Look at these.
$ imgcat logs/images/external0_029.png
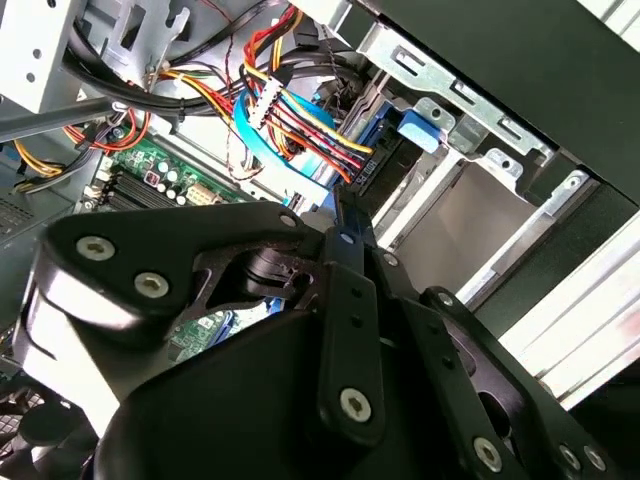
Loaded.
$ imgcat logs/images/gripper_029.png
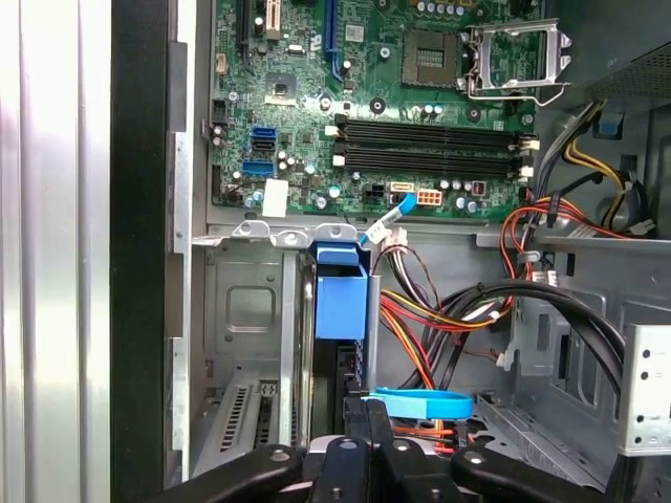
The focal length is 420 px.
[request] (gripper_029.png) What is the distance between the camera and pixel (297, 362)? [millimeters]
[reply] roughly 179 mm
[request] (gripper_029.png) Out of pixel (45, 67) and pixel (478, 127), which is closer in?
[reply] pixel (45, 67)
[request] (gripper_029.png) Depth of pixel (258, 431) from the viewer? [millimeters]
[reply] roughly 241 mm
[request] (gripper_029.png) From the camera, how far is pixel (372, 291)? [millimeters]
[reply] roughly 183 mm
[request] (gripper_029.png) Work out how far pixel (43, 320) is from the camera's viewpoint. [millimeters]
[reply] roughly 143 mm
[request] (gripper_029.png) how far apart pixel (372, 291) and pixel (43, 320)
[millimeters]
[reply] roughly 125 mm
